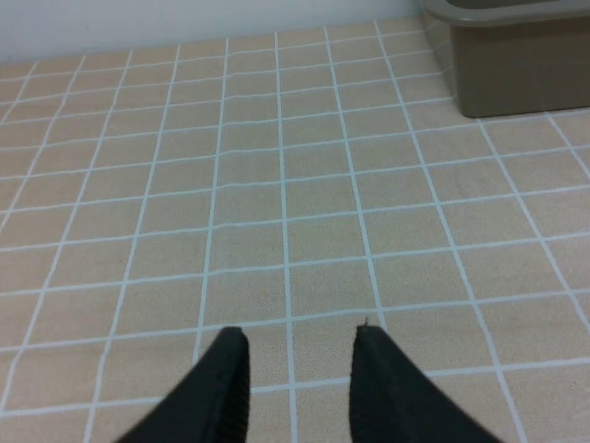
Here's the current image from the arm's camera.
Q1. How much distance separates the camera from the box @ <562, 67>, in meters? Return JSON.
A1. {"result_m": 0.371}

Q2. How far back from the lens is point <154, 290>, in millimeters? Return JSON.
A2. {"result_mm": 307}

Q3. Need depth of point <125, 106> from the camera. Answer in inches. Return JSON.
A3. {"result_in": 18.3}

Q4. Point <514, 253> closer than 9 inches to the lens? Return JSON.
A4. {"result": false}

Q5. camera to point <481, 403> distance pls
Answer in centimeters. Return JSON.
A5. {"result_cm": 24.1}

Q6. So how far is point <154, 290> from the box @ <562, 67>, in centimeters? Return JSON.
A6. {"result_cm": 29.7}

